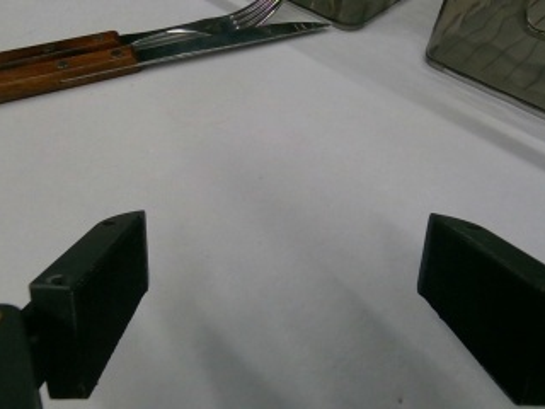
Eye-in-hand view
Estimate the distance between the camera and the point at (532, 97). The depth of the point at (532, 97) is 0.173 meters.
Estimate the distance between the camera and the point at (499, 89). The depth of the point at (499, 89) is 0.180 meters.
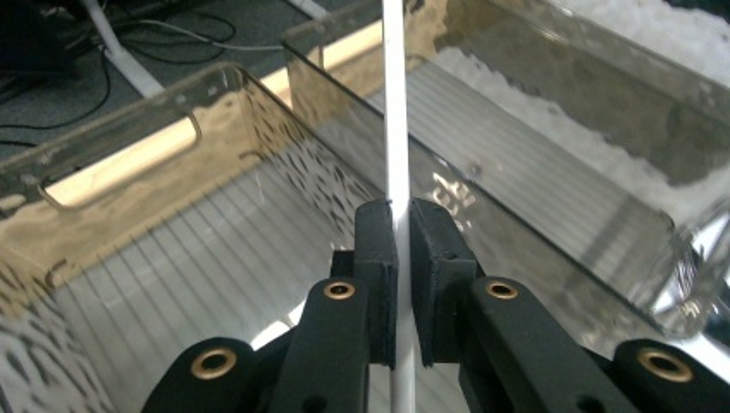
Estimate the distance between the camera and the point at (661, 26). The depth of the point at (661, 26) is 0.360 meters.
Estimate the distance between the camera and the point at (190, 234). The depth of the point at (190, 234) is 0.235 meters.
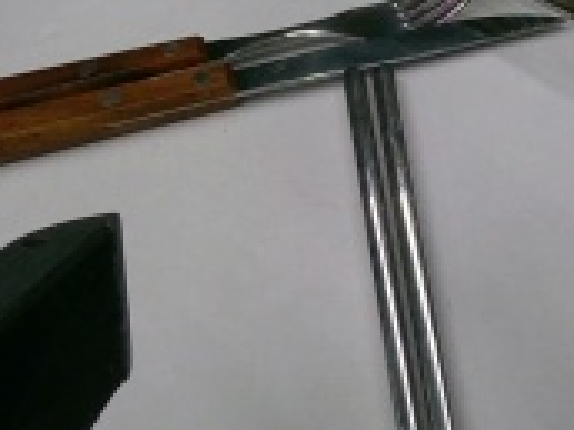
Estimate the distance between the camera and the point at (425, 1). The depth of the point at (425, 1) is 0.240 meters.
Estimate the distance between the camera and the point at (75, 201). The depth of the point at (75, 201) is 0.213 meters.
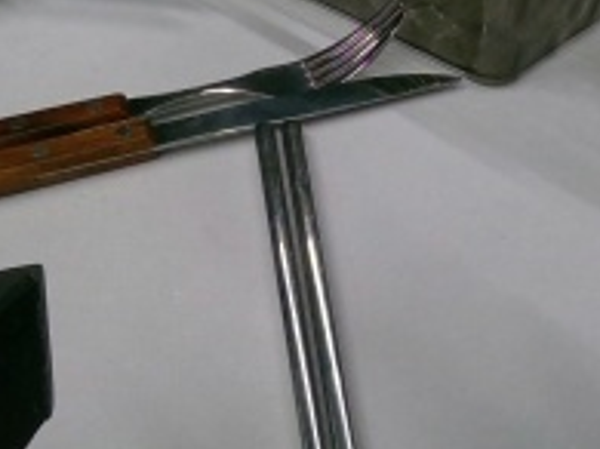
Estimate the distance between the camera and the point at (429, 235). The depth of the point at (429, 235) is 0.190 meters.
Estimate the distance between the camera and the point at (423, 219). The depth of the point at (423, 219) is 0.194 meters.
